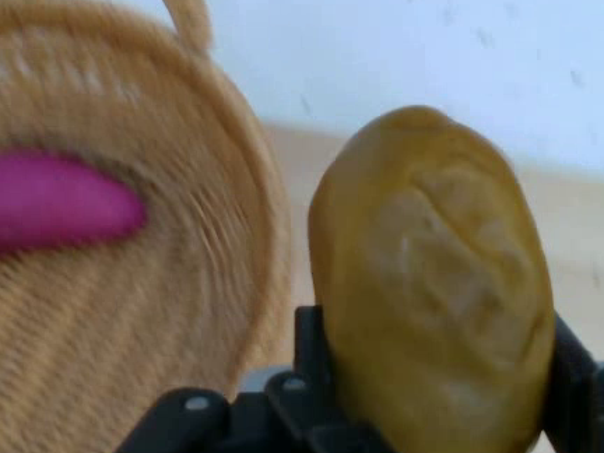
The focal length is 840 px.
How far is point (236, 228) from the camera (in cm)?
39.2
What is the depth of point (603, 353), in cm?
39.5
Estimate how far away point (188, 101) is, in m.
0.399
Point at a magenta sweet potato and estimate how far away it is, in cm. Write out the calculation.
Pixel: (23, 203)
Edges: (17, 150), (31, 250)
Size in pixels = √((31 - 17)² + (250 - 150)²) = 101 px
Real size ≈ 4.9 cm
Depth = focal length · real size / size in pixels = 840 · 4.9 / 101 = 40.8 cm
